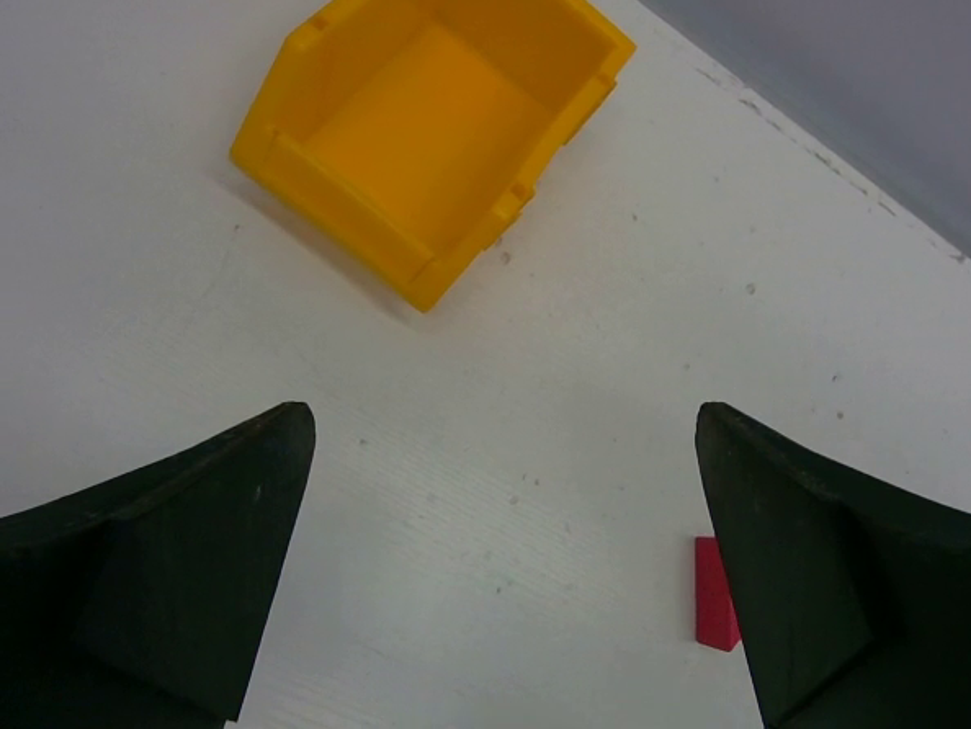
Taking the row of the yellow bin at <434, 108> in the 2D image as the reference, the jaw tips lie below it.
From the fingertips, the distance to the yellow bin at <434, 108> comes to 28.4 cm.
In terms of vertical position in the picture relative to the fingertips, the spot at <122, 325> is further up.
